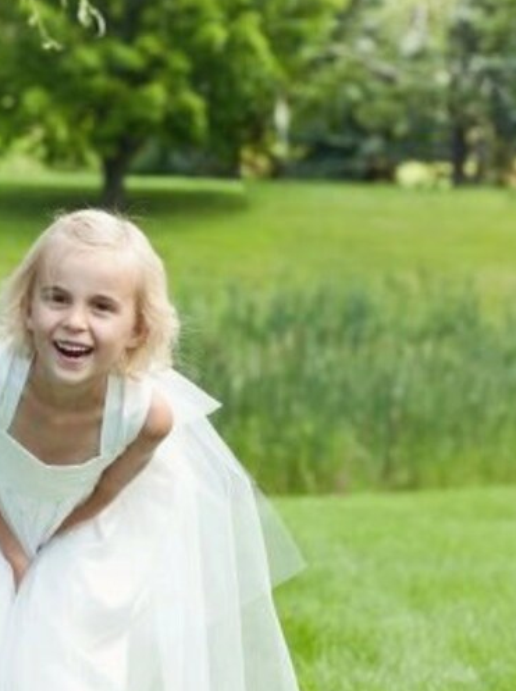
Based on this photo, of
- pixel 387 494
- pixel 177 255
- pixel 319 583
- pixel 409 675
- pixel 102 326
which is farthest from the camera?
pixel 177 255

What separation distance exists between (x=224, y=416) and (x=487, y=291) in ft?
35.0

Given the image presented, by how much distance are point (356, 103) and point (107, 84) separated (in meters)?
4.24

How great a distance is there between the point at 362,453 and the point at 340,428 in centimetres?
22

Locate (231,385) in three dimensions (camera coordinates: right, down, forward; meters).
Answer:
(-0.12, 0.19, 9.21)

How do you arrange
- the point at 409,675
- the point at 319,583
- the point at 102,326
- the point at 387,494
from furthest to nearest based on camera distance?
1. the point at 387,494
2. the point at 319,583
3. the point at 409,675
4. the point at 102,326

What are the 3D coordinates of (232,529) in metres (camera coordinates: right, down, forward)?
(-0.04, 0.29, 3.08)

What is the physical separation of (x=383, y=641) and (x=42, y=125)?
1580 centimetres

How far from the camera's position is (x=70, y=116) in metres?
19.9

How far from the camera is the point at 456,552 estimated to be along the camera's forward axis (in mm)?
6675

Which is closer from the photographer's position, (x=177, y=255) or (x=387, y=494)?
(x=387, y=494)

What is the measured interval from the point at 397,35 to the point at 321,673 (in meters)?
19.3

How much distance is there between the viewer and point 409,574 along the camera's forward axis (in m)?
6.09

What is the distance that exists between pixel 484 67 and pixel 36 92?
5.95 meters

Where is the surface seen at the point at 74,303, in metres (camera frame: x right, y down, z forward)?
(-0.26, -0.06, 2.78)

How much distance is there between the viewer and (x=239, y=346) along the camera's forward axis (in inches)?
369

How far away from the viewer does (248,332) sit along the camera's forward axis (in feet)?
30.8

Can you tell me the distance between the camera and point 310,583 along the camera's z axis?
225 inches

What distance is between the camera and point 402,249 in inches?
812

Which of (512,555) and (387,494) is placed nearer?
(512,555)

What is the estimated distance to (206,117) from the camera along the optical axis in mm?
20386

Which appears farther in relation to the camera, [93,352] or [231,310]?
[231,310]

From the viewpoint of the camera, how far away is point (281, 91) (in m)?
22.3
